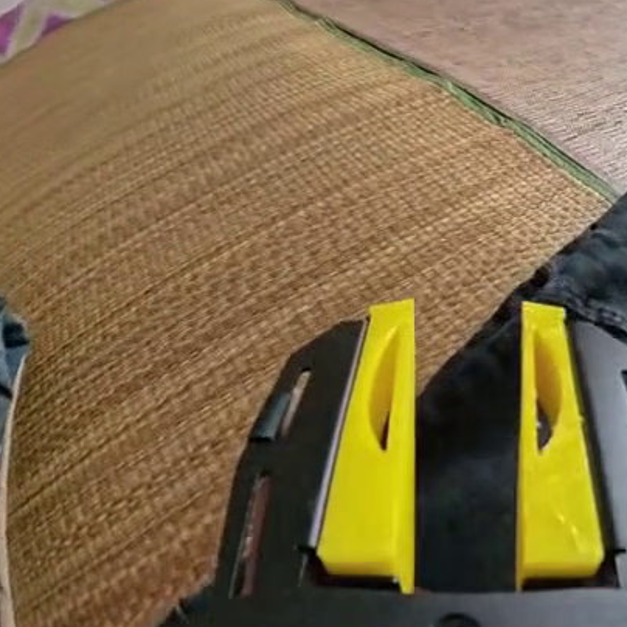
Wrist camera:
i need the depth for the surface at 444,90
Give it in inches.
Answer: Around 19.3 in.
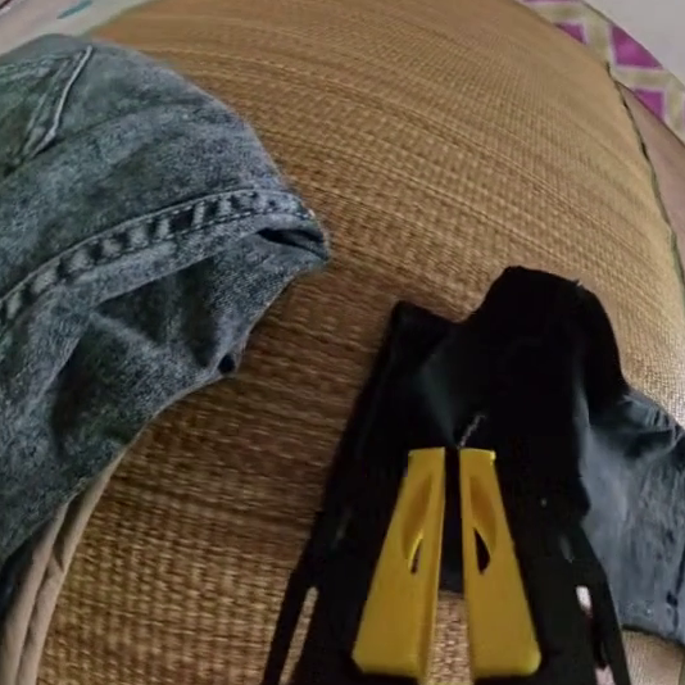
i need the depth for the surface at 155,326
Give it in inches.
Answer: Around 5.6 in.
